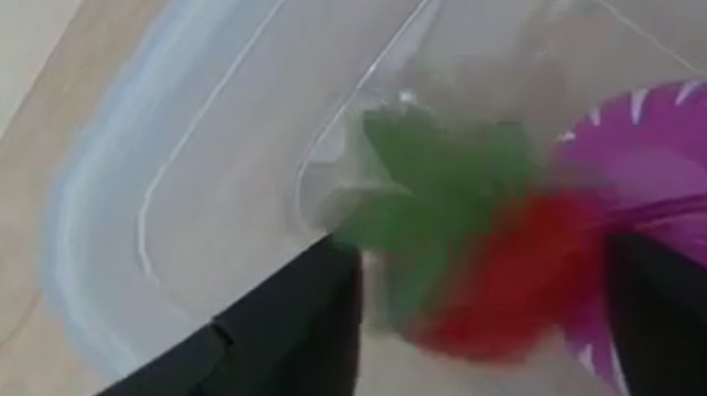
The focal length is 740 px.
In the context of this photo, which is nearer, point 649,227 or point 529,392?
point 649,227

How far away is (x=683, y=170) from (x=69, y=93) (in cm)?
13.2

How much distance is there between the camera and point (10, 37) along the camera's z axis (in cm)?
17.2

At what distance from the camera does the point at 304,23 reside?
6.24 inches

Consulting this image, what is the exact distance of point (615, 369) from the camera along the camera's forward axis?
111 mm

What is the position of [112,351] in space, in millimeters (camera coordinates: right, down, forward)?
(-54, 35, 176)

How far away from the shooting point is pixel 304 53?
0.522 feet

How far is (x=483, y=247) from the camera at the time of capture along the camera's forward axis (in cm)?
11.3

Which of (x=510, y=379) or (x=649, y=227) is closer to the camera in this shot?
(x=649, y=227)

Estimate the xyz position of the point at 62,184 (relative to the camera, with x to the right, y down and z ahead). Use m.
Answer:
(-0.066, -0.003, 0.174)

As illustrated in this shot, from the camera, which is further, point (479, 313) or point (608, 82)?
point (608, 82)

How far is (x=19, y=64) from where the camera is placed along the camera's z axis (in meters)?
0.172

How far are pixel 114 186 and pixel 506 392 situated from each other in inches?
3.87

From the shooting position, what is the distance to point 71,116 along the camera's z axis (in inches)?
6.74

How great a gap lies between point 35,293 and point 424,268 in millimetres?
104

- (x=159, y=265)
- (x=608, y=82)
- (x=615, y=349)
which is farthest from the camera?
(x=159, y=265)

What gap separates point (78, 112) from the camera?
17.1 centimetres

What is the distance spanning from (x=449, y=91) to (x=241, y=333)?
93mm

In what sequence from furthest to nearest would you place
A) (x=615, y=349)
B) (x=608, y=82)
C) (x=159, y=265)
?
(x=159, y=265) → (x=608, y=82) → (x=615, y=349)

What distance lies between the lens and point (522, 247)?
111 mm

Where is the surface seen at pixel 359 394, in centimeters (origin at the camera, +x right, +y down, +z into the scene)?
(0.2, 4.3, 16.6)

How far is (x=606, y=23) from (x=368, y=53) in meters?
0.051

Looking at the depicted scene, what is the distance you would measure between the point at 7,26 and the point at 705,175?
0.151 metres
